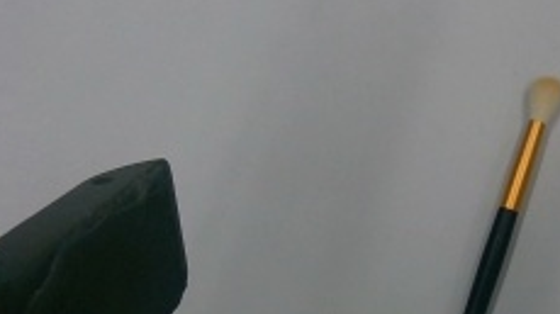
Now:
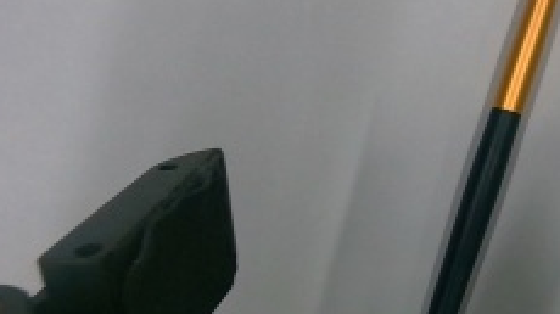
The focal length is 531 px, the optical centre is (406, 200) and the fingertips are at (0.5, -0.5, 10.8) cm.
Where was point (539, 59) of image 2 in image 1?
[530, 177]
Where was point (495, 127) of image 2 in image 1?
[500, 220]
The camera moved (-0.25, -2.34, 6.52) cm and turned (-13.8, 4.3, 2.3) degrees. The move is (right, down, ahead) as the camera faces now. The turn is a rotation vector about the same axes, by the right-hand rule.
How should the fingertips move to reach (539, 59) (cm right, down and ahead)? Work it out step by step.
In image 1: (530, 177)
Lens distortion: small
Without the rotation = (530, 177) rotated by (13.8, -4.3, -2.3) degrees = (489, 42)
Shift in x = 489 - 539 = -50 px
Pixels from centre = 489 - 406 = 83 px
Depth = (focal length · move right - pixels from centre · move ahead) / shift = (531 · (-0.25) - 83 · 6.52) / (-50) = (-132.75 - 541.16) / (-50) = -673.91 / (-50) = 13.5 cm
Right of the camera = (x - centre x) · depth / focal length = (539 - 406) · 13.5 / 531 = 3.4 cm
Down from the camera = (y - centre y) · depth / focal length = (59 - 200) · 13.5 / 531 = -3.6 cm
From the fingertips = (right, down, depth) - fingertips = (3.4, -3.6, 13.5) - (0.5, -0.5, 10.8) = (2.9, -3.1, 2.7) cm
Between the fingers? no
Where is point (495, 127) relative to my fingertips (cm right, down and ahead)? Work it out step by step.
In image 1: (500, 220)
Lens distortion: small
Without the rotation = (500, 220) rotated by (13.8, -4.3, -2.3) degrees = (459, 88)
Shift in y = 88 - 127 = -39 px
Pixels from centre = 88 - 200 = -112 px
Depth = (focal length · move down - pixels from centre · move ahead) / shift = (531 · (-2.34) - (-112) · 6.52) / (-39) = (-1242.54 - (-730.24)) / (-39) = -512.3 / (-39) = 13.1 cm
Right of the camera = (x - centre x) · depth / focal length = (495 - 406) · 13.1 / 531 = 2.2 cm
Down from the camera = (y - centre y) · depth / focal length = (127 - 200) · 13.1 / 531 = -1.8 cm
From the fingertips = (right, down, depth) - fingertips = (2.2, -1.8, 13.1) - (0.5, -0.5, 10.8) = (1.7, -1.3, 2.3) cm
Between the fingers? no
